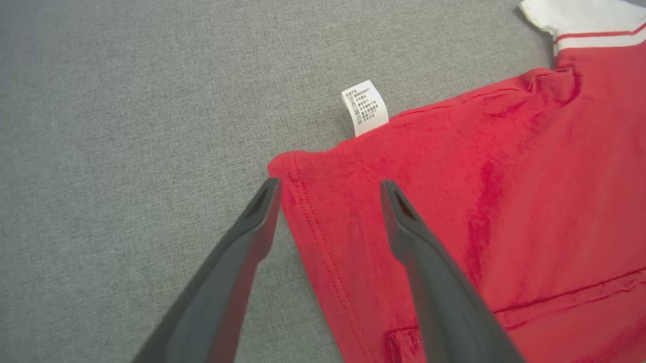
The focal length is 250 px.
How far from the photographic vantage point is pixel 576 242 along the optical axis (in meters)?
0.168

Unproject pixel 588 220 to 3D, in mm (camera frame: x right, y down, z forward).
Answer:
(195, 35, 172)

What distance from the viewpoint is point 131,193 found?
0.522 feet

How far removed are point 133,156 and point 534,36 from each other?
33.8cm

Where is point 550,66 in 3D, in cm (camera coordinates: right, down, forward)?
(19.4, -9.2, 20.2)

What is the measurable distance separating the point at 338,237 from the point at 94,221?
16.0 cm

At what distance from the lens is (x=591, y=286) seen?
0.530 ft

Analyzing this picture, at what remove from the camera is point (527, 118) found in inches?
7.13

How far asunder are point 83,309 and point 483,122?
29.6 cm

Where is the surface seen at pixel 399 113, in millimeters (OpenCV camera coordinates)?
(56, -44, 180)

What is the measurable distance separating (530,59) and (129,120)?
32.0cm

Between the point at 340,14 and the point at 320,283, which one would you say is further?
the point at 340,14

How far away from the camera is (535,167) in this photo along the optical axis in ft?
0.569

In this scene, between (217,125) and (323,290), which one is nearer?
(323,290)

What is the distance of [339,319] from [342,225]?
56 mm

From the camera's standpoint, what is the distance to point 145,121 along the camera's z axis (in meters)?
0.170

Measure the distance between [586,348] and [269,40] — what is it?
1.025 ft

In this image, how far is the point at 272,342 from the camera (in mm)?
147

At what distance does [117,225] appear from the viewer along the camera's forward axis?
0.154 meters

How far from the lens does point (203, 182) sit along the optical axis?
6.39 inches

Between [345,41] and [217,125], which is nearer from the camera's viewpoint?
[217,125]
